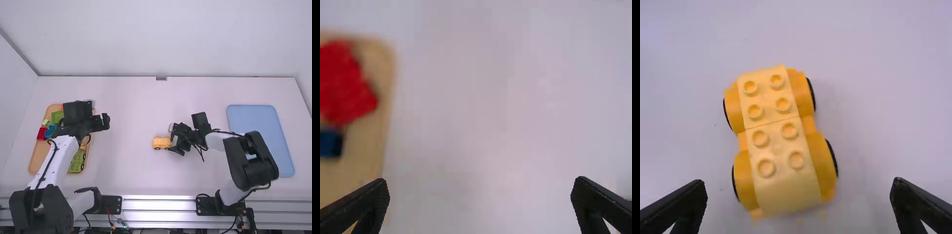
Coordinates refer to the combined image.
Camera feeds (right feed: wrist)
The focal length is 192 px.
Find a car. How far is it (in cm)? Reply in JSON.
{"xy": [780, 160], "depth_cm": 9.7}
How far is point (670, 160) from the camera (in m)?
0.140
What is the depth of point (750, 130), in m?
0.104
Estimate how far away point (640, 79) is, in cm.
17.0
